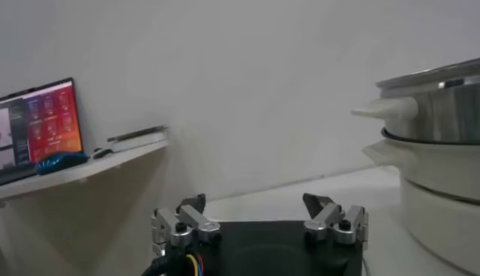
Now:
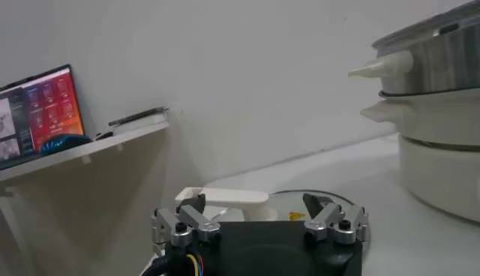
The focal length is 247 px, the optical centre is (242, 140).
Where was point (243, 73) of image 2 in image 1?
[245, 95]
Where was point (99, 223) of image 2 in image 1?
[91, 238]
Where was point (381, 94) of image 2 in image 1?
[384, 133]
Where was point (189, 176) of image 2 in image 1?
[186, 195]
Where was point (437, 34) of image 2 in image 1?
[442, 86]
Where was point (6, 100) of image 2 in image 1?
[6, 109]
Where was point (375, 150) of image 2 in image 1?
[375, 179]
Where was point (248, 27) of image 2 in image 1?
[252, 50]
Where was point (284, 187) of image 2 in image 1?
[282, 215]
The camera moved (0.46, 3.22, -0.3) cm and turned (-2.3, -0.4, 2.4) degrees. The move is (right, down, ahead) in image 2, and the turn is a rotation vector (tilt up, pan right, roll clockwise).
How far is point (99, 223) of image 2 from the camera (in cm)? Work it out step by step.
Match in image 1: (91, 238)
Lens distortion: small
With the camera's turn undone = (91, 238) rotated by (2.3, 0.4, -2.4) degrees = (100, 232)
Disparity in y = 232 - 223 = 9 px, too small to triangulate
Estimated depth ~ 83.0 cm
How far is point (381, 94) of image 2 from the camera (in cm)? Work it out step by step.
Match in image 1: (384, 133)
Lens distortion: small
With the camera's turn undone = (384, 133) rotated by (2.3, 0.4, -2.4) degrees = (386, 117)
Disparity in y = 117 - 94 = 23 px
Pixels from centre = 117 - 140 = -23 px
Depth = (focal length * move down - pixels from centre * move ahead) / disparity = (247 * 3.22 - (-23) * (-0.3)) / 23 = (795.34 - 6.9) / 23 = 788.44 / 23 = 34.3 cm
